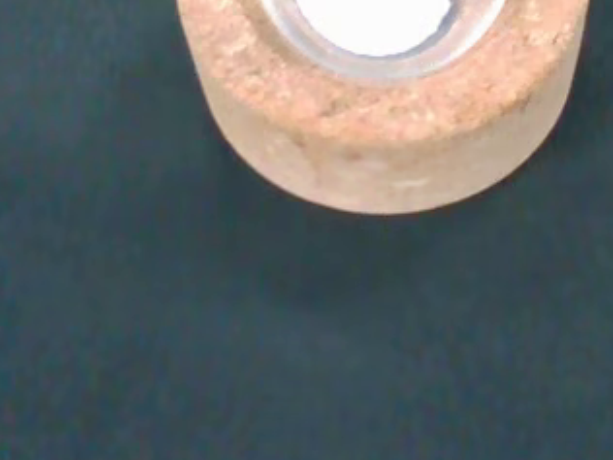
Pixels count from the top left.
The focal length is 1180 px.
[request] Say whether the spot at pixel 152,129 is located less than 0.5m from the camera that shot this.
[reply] yes
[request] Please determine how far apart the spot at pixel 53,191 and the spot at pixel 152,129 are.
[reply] The distance is about 0.023m.
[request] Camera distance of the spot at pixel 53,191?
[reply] 0.239m from the camera.
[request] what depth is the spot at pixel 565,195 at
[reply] About 0.231m from the camera.
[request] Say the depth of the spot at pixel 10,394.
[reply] Somewhere near 0.223m.
